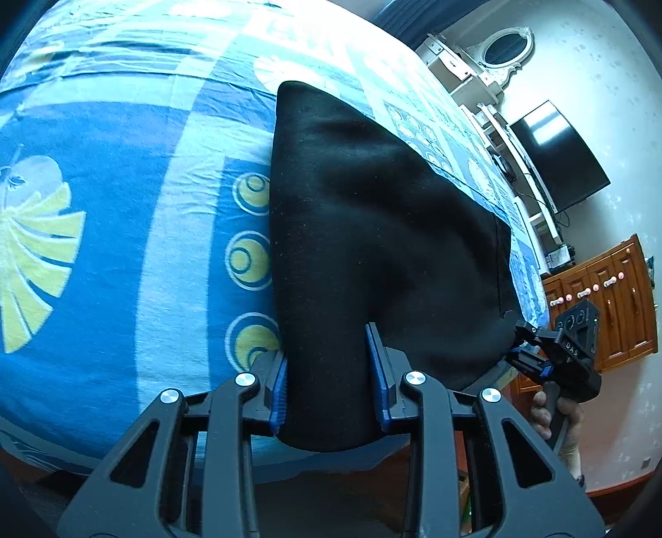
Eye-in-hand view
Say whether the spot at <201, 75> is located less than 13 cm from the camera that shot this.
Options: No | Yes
No
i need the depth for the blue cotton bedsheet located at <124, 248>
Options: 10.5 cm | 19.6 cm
10.5 cm
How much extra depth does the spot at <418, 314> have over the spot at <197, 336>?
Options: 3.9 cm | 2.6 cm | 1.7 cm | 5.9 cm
3.9 cm
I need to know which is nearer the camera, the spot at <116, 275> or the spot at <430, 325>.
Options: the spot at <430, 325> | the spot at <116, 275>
the spot at <116, 275>
